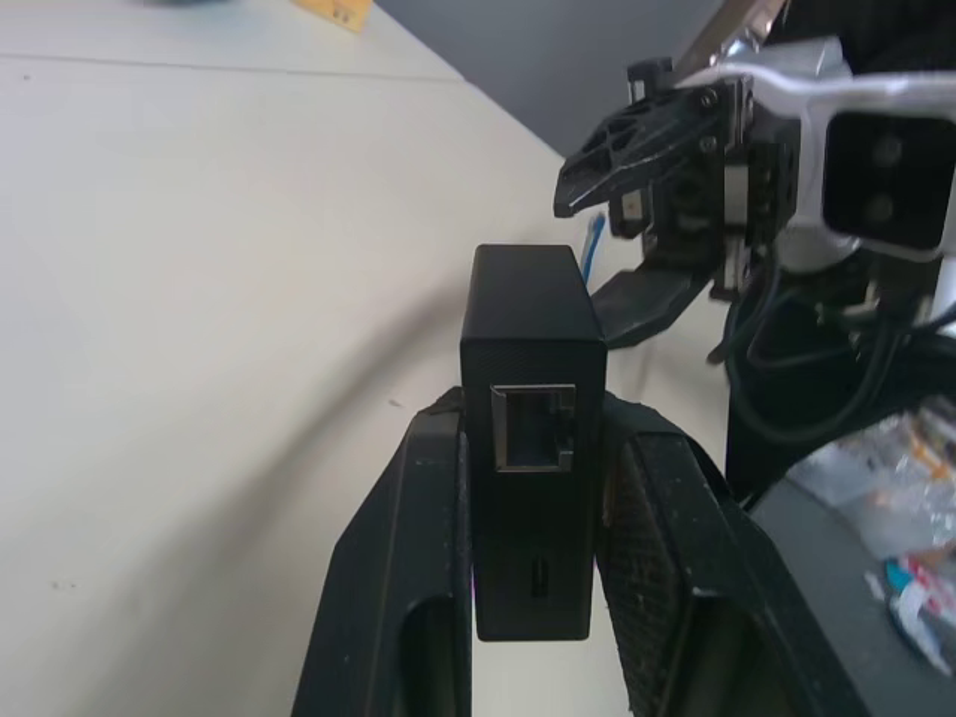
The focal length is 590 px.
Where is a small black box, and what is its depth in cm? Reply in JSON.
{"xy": [532, 344], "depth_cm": 7.9}
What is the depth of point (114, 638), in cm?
13.2
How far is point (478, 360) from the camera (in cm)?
8.0
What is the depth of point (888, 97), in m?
0.161
